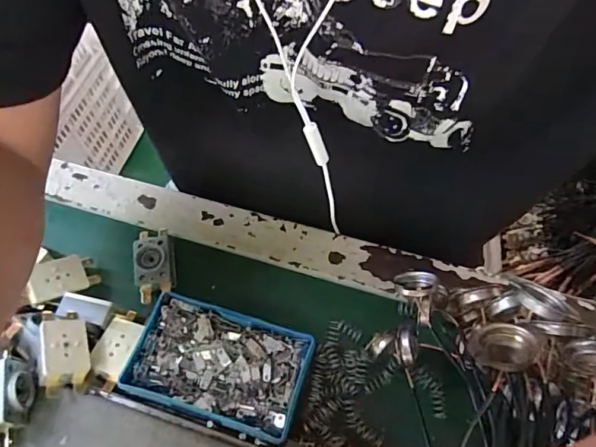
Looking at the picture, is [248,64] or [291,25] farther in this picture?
[248,64]

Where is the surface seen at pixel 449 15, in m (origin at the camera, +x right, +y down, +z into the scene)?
(0.066, -0.091, 0.203)

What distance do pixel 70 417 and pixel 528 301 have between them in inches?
10.77

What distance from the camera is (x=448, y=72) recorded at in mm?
232

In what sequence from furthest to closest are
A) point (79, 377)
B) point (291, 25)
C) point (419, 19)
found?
point (79, 377)
point (291, 25)
point (419, 19)

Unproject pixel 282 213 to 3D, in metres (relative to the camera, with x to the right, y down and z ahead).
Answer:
(-0.013, -0.009, 0.395)

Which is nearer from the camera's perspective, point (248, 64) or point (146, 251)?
point (248, 64)

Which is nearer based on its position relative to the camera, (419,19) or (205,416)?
(419,19)

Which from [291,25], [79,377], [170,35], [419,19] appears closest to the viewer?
[419,19]

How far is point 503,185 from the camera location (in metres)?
0.416

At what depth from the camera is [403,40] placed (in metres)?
0.219

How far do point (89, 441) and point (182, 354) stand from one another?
0.074 m

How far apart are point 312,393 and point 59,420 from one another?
6.27 inches

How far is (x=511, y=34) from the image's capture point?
0.203 m

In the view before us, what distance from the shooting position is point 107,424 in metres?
0.288

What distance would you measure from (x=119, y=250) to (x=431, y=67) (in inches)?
10.78

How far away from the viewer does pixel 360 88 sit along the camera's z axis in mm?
257

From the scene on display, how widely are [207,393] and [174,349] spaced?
0.037 meters

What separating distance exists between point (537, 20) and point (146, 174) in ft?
4.398

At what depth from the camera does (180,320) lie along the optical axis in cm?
32.9

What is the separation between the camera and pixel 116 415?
0.291 m

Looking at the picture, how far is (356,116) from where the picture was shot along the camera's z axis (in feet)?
0.944

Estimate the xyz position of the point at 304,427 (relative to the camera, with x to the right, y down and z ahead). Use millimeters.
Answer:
(4, 132, 302)
